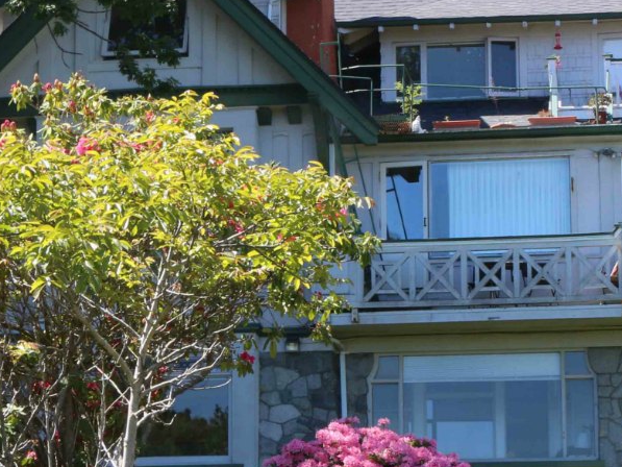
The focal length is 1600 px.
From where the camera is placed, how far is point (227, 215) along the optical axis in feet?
35.1

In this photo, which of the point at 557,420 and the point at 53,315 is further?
the point at 557,420

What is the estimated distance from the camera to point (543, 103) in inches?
941

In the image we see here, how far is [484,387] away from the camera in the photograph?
21.8m

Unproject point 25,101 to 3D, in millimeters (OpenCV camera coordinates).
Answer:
(-2912, -1343, 16416)

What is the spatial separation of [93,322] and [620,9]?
1486cm

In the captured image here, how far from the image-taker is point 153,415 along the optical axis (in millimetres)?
10795

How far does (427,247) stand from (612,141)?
10.6ft

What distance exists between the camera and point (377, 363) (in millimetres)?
21732

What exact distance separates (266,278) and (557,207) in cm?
1223

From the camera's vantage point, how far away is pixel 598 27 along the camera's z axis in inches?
948

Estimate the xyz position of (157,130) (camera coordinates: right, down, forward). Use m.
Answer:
(-1.00, -0.67, 10.49)

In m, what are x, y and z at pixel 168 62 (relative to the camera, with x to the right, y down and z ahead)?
(-1.85, -2.22, 20.85)

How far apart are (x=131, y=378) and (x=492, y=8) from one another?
49.2 feet

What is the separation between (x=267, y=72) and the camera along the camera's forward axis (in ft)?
72.0

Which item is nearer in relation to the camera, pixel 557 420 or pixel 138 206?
pixel 138 206

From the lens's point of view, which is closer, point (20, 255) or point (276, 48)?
point (20, 255)

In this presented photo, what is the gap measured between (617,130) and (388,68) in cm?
387

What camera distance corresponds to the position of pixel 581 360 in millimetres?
21564

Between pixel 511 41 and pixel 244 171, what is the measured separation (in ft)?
46.8

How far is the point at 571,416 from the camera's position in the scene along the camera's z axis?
21.4m
